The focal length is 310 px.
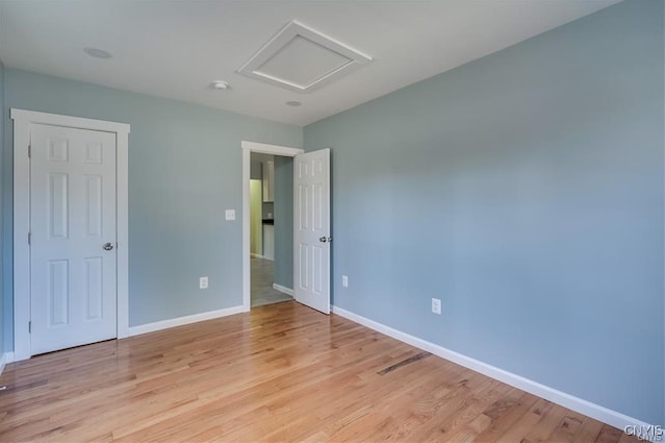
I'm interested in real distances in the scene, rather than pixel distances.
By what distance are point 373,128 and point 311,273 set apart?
76.0 inches

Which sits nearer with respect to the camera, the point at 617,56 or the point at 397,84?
the point at 617,56

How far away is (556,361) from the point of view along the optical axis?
2.07 meters

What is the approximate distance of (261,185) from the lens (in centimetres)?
794

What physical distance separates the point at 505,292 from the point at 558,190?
2.61 feet

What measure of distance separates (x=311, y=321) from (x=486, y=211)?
2198 millimetres

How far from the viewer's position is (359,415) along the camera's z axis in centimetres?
195

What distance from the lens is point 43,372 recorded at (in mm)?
2436

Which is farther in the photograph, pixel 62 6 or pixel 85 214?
pixel 85 214

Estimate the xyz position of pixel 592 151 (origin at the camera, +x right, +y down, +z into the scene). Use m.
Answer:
(1.57, -0.42, 1.90)

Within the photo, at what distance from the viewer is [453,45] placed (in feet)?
7.33

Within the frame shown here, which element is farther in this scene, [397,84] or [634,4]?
[397,84]

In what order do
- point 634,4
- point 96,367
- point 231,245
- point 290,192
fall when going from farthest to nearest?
1. point 290,192
2. point 231,245
3. point 96,367
4. point 634,4

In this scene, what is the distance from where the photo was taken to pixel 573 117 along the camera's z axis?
1964 mm

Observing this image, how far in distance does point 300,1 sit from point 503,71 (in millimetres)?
1533

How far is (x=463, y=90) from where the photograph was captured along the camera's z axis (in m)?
2.54

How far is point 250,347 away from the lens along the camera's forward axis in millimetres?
2887

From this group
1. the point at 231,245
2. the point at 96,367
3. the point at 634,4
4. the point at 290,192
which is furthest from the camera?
the point at 290,192

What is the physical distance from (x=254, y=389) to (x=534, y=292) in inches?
80.9

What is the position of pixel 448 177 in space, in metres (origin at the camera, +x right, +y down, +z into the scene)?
(0.98, -0.37, 2.66)

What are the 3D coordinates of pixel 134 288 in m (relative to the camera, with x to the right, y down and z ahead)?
(-1.98, 0.67, 3.14)

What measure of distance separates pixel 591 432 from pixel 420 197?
190 cm

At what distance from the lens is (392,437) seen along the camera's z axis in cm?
176
